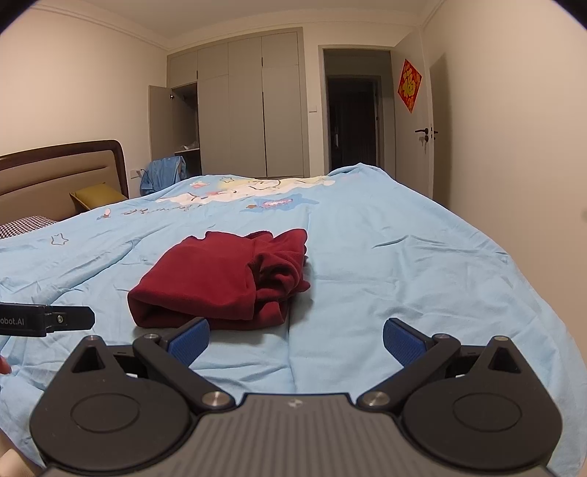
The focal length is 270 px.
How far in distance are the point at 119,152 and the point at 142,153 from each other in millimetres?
626

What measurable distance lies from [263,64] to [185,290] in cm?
320.2

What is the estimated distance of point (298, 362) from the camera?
0.272m

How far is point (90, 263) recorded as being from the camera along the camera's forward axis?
506 millimetres

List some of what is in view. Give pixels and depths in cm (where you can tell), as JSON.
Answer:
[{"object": "padded headboard", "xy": [55, 176]}, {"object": "dark doorway", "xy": [352, 117], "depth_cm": 409.2}, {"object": "red diamond decoration", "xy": [410, 85], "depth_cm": 209.1}]

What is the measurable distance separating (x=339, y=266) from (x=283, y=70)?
3.008 m

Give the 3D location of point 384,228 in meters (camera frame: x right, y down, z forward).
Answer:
(0.206, -0.063, 0.617)

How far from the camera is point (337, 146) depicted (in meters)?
4.128

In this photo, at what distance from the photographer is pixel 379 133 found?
4008 millimetres

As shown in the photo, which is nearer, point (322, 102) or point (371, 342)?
point (371, 342)

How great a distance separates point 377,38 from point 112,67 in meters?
2.916

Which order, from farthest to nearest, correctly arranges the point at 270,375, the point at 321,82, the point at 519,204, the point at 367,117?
the point at 367,117 → the point at 321,82 → the point at 519,204 → the point at 270,375

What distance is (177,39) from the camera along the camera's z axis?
96.32 inches

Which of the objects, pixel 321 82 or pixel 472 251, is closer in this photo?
pixel 472 251

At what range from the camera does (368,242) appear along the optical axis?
1.810 ft

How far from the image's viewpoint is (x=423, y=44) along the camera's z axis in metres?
1.644

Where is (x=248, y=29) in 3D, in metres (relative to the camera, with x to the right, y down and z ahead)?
(-0.591, -2.728, 2.406)

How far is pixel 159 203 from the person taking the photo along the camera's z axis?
130.7 cm
